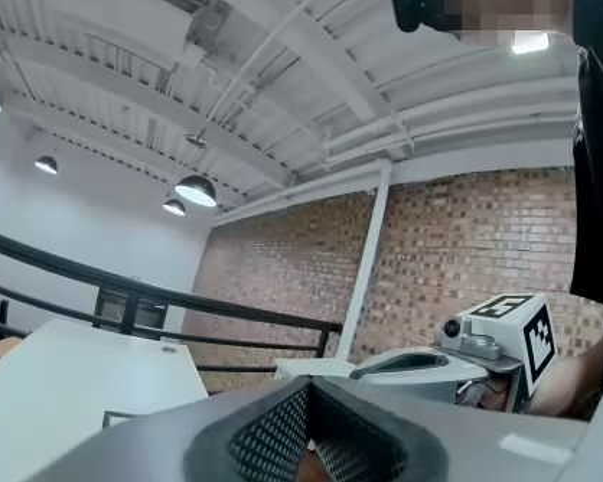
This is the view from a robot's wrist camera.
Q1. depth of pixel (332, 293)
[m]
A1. Maybe 2.05 m.

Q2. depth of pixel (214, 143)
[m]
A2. Maybe 2.65 m.

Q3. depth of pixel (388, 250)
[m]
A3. Maybe 1.77 m.

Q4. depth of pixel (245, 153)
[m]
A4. Maybe 2.92 m.

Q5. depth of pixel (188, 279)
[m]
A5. Maybe 5.29 m.

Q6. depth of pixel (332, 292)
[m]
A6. Maybe 2.06 m.

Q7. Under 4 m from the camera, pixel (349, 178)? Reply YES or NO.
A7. YES

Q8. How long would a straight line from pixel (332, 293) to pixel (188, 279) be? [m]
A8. Close to 4.64 m.

